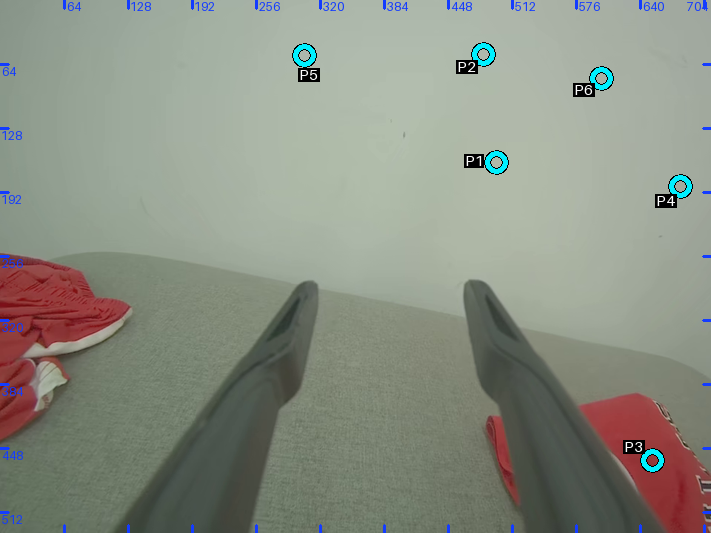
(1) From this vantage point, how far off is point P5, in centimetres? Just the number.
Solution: 58.3
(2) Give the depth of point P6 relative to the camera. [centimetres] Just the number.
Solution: 58.8
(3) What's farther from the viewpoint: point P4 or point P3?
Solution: point P4
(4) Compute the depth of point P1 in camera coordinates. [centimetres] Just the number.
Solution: 63.0
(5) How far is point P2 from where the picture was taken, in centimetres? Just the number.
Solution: 58.1
